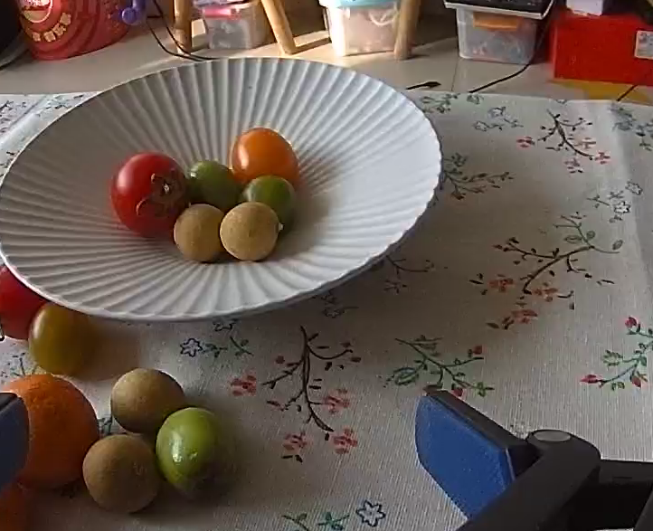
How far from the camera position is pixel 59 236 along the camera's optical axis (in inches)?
11.21

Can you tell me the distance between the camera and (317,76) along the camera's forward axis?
360 mm

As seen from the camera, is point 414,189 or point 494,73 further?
point 494,73

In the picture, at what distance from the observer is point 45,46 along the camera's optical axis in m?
1.32

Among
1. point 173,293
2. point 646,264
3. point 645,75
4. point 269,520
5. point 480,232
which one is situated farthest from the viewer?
point 645,75

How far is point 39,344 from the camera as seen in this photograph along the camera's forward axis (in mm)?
251

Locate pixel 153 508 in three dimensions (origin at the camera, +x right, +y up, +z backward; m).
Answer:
(-0.056, -0.082, -0.209)

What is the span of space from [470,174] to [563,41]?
2.783ft

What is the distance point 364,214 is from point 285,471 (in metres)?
0.12

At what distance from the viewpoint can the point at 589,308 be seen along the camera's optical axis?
0.26 metres

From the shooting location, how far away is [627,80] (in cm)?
105.7

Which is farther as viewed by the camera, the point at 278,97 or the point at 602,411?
the point at 278,97

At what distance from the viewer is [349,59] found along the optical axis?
120.6 cm

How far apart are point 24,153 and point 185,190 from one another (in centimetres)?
9.5

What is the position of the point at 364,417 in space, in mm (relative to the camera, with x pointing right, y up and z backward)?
(14, -54, -236)

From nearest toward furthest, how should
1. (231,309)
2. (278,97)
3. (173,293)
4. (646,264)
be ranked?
(231,309) < (173,293) < (646,264) < (278,97)

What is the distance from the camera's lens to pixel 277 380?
0.821ft

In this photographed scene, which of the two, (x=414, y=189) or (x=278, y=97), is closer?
(x=414, y=189)

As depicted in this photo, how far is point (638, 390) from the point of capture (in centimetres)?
22.6

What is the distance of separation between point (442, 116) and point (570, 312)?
0.532ft

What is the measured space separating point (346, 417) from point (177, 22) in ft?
3.84

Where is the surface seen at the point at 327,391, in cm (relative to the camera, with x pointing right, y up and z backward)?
(0.1, -4.6, -24.6)

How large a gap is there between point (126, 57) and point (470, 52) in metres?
0.69
